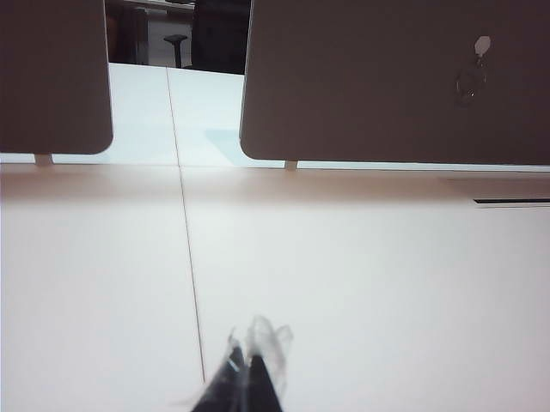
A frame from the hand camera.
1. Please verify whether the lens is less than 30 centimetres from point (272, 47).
No.
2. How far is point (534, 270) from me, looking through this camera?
Approximately 54.9 centimetres.
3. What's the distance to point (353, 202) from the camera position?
That's 64.8 centimetres.
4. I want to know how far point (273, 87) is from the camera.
Roughly 62.6 centimetres from the viewpoint.
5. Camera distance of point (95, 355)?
The camera is 33.5 centimetres from point (95, 355).
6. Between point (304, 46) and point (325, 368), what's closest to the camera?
Point (325, 368), by the look of it.
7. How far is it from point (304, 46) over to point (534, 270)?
That's roughly 46.8 centimetres.
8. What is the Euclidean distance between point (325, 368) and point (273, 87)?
Just about 43.6 centimetres.
